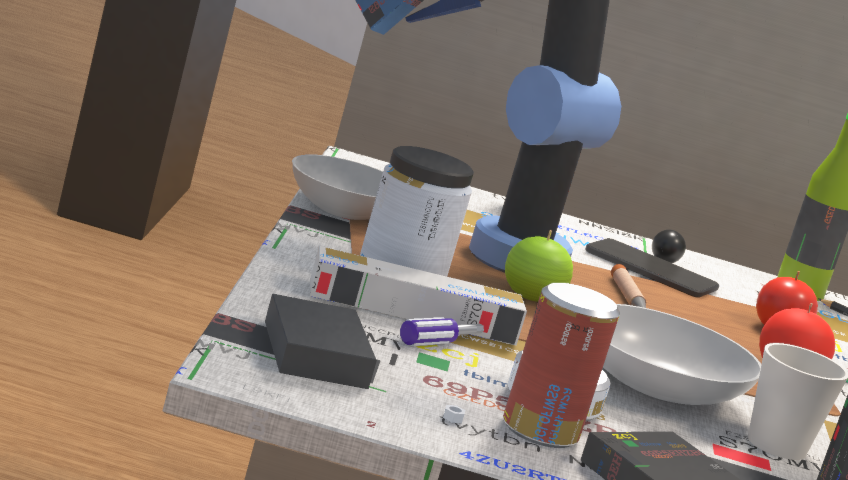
Question: Checking: how far is the bowl @ (339, 178) from my camera right now? Tell me briefly.
Answer: The bowl @ (339, 178) is at a depth of 2.04 meters.

Question: Find the depth of the can @ (561, 365). Use a full sentence.
Answer: From the viewpoint of this photo, the can @ (561, 365) is 1.49 meters away.

Question: Would you say the box @ (415, 294) or the spot at pixel (511, 149) is farther from the camera? Use a full sentence.
Answer: Of the box @ (415, 294) and the spot at pixel (511, 149), the one with the larger depth is the spot at pixel (511, 149).

